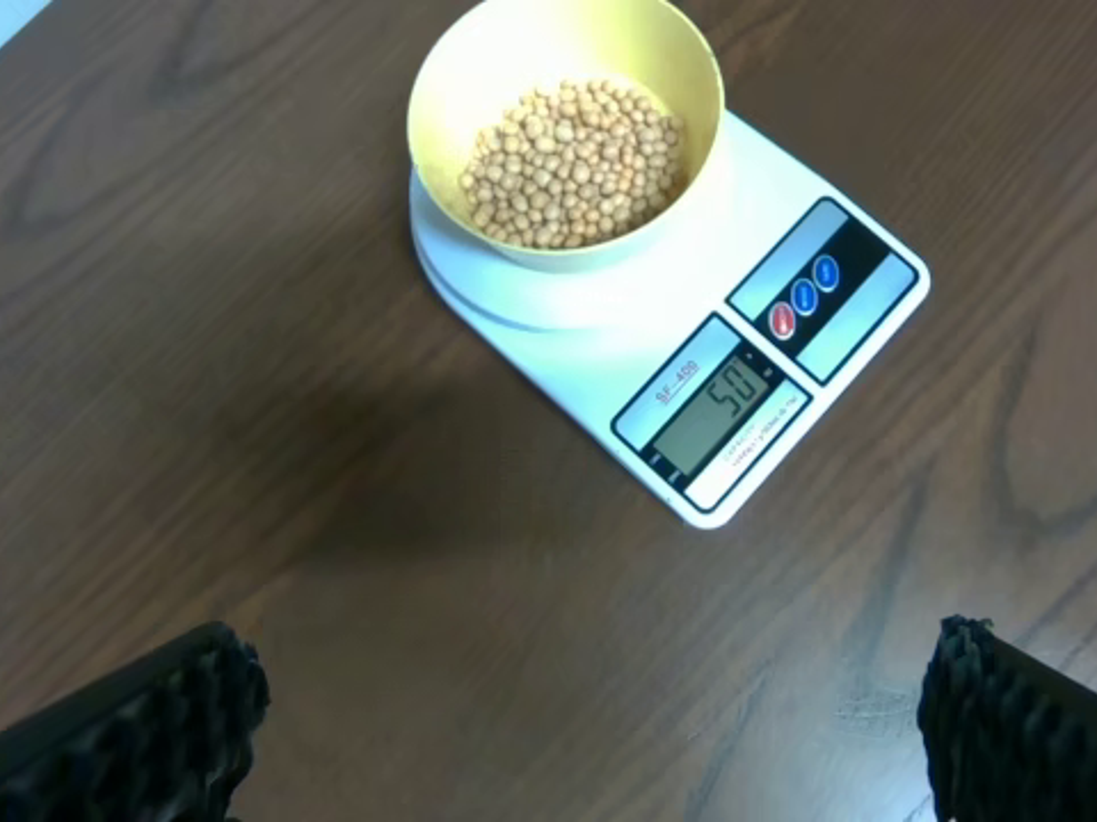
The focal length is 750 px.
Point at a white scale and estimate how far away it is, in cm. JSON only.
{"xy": [695, 345], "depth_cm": 31.3}
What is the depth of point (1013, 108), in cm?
35.2
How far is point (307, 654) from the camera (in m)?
0.316
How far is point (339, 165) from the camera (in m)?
0.379
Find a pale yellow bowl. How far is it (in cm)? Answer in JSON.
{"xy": [524, 44], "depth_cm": 30.8}
